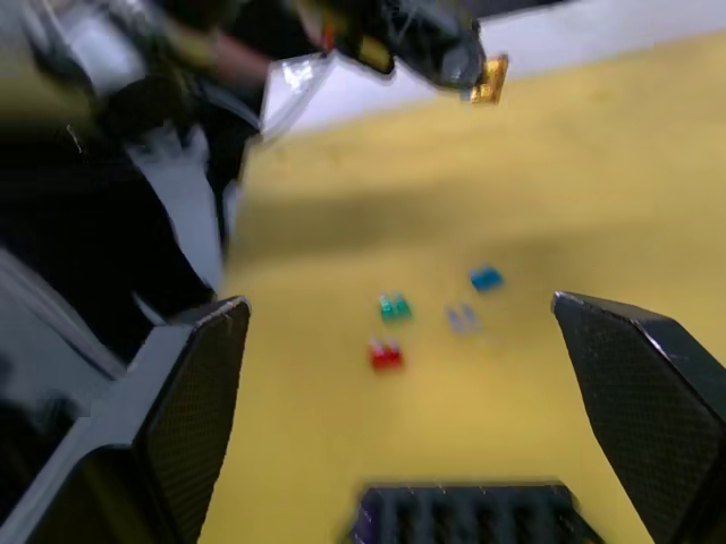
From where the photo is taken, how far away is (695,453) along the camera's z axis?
0.201 feet

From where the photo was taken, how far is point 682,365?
0.215 ft

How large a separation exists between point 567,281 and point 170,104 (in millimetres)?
281

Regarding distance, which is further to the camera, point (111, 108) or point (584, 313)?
point (111, 108)

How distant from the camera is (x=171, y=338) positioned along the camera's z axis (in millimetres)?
72

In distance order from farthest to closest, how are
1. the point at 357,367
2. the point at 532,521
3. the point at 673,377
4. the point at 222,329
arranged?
the point at 357,367 → the point at 532,521 → the point at 222,329 → the point at 673,377

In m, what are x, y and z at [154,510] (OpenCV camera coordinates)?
(-0.030, 0.034, 0.061)

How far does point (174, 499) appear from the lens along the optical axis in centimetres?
6.3

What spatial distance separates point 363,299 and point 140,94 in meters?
0.195

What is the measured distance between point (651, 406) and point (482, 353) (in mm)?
183

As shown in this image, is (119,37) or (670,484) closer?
(670,484)

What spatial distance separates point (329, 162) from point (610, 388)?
1.145ft

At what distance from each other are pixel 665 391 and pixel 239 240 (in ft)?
1.063

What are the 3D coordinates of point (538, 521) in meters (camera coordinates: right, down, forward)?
(0.067, 0.098, 0.172)

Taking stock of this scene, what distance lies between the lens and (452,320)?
0.879ft

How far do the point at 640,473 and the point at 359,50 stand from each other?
0.239 metres

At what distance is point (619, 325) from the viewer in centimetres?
7.9

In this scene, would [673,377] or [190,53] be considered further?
[190,53]

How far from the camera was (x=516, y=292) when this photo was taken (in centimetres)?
27.1

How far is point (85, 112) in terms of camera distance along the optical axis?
0.943 ft

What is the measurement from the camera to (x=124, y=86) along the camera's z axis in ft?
0.899

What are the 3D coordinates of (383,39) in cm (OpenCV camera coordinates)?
(0.9, -12.4, 23.7)

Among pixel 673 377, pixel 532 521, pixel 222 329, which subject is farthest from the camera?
pixel 532 521
